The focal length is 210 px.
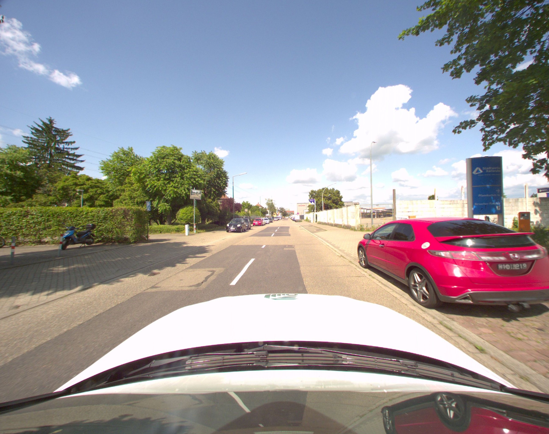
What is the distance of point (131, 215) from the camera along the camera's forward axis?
1219cm

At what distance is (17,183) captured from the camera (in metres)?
21.0

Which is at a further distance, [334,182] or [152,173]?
[334,182]

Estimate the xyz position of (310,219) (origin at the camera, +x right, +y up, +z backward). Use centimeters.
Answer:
(890, -106, -5728)

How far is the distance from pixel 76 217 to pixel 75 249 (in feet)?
10.1

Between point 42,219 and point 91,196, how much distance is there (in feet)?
40.8

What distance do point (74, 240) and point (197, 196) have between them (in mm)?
10666

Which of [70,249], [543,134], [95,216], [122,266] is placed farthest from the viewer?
[95,216]

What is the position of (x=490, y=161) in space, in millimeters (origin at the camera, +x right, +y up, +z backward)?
(7321, 1863, -7107)

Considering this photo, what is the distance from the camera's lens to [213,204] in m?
28.2

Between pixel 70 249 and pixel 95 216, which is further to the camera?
pixel 95 216

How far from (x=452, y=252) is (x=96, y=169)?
31.2 m

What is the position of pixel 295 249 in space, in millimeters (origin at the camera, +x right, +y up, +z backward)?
(781, -1560, -9497)

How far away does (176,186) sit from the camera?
20838 mm

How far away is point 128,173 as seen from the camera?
23921 millimetres

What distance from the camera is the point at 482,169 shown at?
7.11 metres

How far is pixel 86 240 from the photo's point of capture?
438 inches

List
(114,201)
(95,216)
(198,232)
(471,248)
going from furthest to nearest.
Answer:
(114,201), (198,232), (95,216), (471,248)

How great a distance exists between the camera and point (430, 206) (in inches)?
667

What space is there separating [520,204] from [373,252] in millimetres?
19263

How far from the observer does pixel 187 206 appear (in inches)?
841

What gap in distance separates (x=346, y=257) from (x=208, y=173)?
2465 centimetres

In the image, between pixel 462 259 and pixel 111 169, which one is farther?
pixel 111 169
